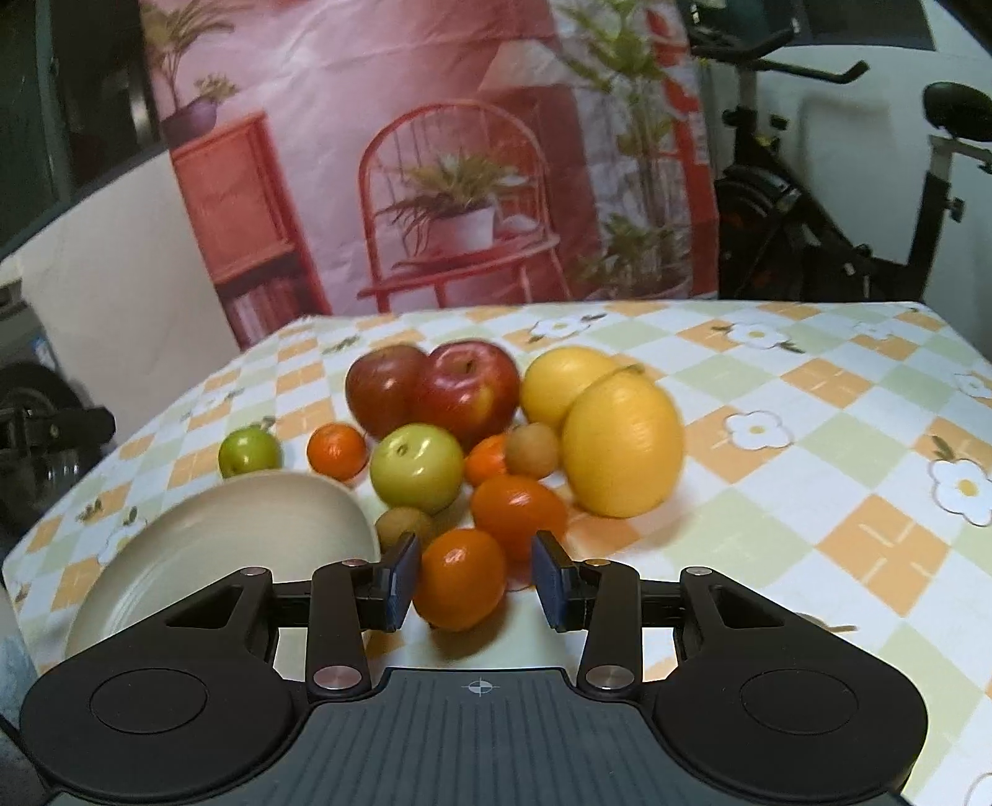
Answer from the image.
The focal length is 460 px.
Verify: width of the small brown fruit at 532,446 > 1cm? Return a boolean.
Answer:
true
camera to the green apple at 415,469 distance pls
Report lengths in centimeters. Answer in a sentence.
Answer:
Seen from the camera, the green apple at 415,469 lies at a depth of 21.2cm.
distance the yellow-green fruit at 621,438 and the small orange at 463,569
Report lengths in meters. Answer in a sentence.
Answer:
The straight-line distance between the yellow-green fruit at 621,438 and the small orange at 463,569 is 0.082m.
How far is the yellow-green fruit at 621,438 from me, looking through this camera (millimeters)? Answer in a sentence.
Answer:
Looking through the camera, the yellow-green fruit at 621,438 is about 173mm away.
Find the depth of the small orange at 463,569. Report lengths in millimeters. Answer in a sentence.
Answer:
The small orange at 463,569 is at a depth of 133mm.
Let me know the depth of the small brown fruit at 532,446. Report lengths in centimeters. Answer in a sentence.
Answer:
The distance between the lens and the small brown fruit at 532,446 is 19.2cm.
